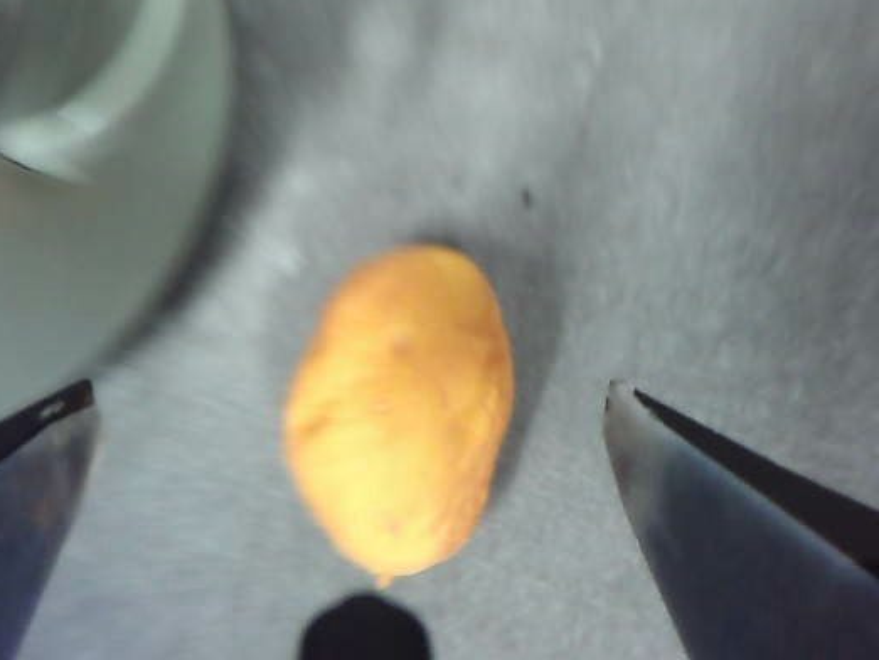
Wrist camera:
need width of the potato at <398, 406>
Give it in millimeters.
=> 63 millimeters
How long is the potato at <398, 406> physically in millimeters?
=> 94 millimeters
